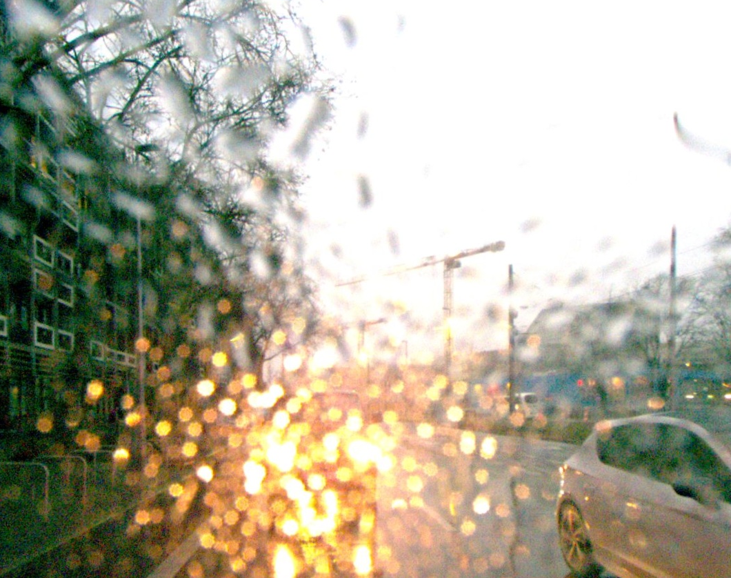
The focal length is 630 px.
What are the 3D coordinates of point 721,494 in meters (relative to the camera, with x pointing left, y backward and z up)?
(-2.98, -5.16, -1.73)

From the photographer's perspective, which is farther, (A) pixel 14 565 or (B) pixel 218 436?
(B) pixel 218 436

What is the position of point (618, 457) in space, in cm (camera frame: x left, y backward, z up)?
(-205, -502, -137)

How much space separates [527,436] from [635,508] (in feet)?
78.1

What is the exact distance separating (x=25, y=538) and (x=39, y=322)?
26.9m

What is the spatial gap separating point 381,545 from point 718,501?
143 inches

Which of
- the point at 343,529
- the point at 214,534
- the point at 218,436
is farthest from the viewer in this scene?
the point at 218,436

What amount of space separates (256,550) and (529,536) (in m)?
3.34

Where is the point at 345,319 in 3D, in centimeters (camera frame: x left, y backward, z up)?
(215, -6408, -339)

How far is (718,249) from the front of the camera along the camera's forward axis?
72.3 metres

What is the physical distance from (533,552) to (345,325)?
57.0m

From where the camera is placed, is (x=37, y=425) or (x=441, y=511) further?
(x=37, y=425)

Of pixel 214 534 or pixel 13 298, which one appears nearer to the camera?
pixel 214 534

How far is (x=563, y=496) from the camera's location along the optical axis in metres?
5.58

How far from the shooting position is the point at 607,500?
477cm

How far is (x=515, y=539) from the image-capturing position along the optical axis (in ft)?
24.2

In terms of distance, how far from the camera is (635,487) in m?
4.53

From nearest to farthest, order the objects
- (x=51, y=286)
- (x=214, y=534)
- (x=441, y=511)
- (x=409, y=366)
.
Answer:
(x=214, y=534) → (x=441, y=511) → (x=51, y=286) → (x=409, y=366)

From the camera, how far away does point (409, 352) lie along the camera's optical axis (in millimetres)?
68350

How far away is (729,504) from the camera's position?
526 cm

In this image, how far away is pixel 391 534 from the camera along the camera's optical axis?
7.85 meters

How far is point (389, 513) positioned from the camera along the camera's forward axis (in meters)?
9.25

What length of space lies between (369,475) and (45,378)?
27.3 metres
